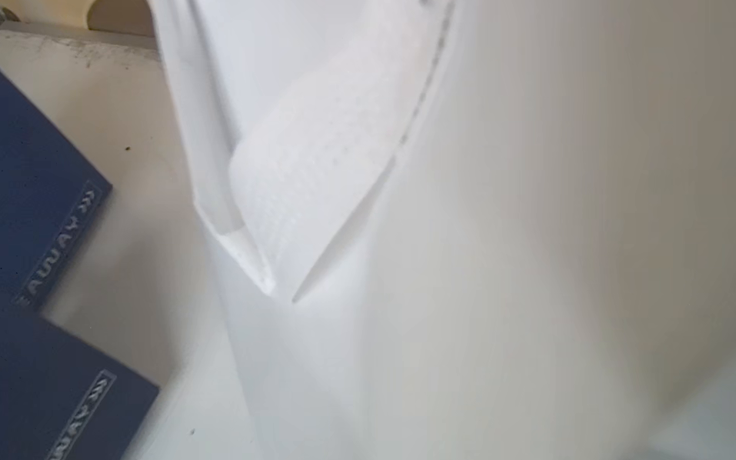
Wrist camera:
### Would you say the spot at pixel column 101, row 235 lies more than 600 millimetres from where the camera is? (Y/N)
N.

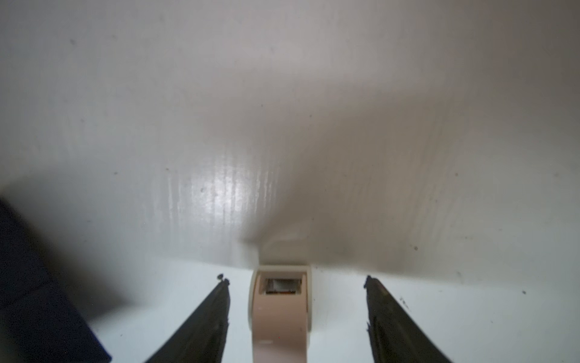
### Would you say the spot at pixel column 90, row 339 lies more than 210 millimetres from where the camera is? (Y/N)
N.

